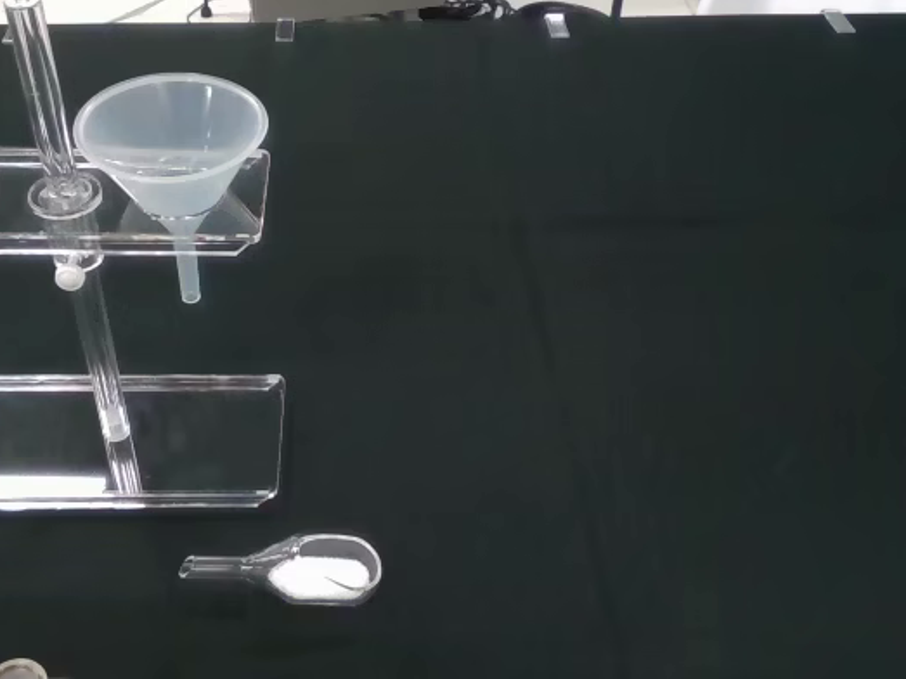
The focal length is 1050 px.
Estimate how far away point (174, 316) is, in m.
0.730
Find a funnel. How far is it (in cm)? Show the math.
Pixel: (175, 134)
Opposite edges: (138, 203), (265, 116)
Apparent size = sqrt((265 - 138)^2 + (203 - 116)^2) = 154 px
Physical size ≈ 7.3 cm
Depth = focal length * physical size / apparent size = 1050 * 7.3 / 154 = 49.8 cm
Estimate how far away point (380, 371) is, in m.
0.689
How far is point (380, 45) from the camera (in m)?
1.026
